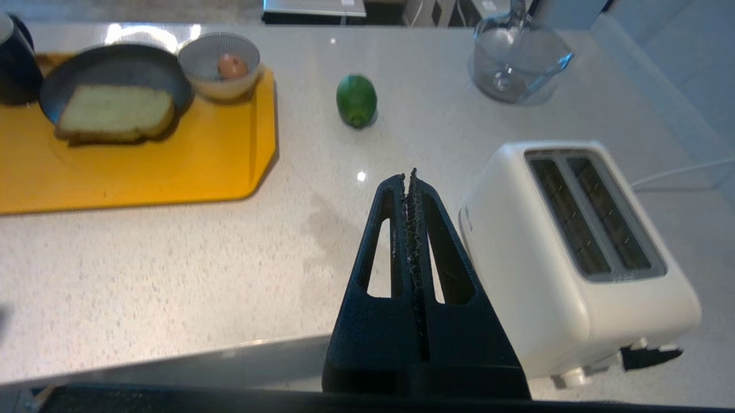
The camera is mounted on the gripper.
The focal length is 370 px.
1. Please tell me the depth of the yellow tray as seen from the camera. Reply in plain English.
523 mm, roughly.
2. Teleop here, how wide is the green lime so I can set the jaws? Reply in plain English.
It's about 59 mm across.
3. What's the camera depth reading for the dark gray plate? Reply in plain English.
Around 571 mm.
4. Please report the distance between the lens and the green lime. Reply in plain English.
The depth is 536 mm.
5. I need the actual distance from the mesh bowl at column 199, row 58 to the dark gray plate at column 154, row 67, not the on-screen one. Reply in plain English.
~78 mm
